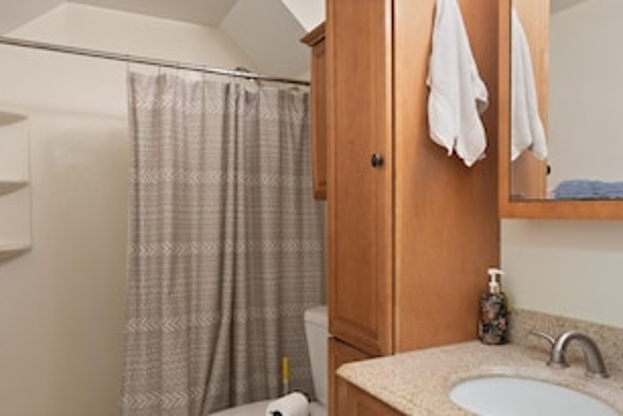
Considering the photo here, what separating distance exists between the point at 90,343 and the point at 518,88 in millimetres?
2467

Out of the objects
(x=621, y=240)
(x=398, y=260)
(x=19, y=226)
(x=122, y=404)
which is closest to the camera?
(x=621, y=240)

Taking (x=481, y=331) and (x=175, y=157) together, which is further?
(x=175, y=157)

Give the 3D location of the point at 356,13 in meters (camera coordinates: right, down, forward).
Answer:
(0.15, -0.59, 1.53)

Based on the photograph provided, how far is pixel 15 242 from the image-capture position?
2.53 metres

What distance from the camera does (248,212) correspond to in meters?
2.35

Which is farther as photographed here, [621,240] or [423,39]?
[423,39]

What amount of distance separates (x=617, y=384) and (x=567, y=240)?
380 mm

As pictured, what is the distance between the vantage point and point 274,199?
2.35 meters

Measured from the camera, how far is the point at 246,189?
2.34 meters

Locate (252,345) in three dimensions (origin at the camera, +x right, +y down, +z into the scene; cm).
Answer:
(-25, 63, 232)

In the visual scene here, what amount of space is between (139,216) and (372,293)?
1.16 metres

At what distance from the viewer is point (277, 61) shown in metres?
2.76

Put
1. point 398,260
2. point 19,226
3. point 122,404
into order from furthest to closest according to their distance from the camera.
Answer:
point 19,226
point 122,404
point 398,260

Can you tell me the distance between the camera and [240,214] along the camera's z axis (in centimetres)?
228

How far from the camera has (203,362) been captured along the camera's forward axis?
2200mm

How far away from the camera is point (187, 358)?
2.20 metres

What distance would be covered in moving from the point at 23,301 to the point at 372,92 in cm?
212

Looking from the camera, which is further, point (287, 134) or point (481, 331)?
point (287, 134)

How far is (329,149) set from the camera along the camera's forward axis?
170cm

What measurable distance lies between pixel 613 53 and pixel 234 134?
160 cm

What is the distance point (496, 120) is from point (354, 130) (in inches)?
16.7

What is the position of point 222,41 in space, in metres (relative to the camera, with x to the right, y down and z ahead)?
(-0.48, -0.94, 2.96)
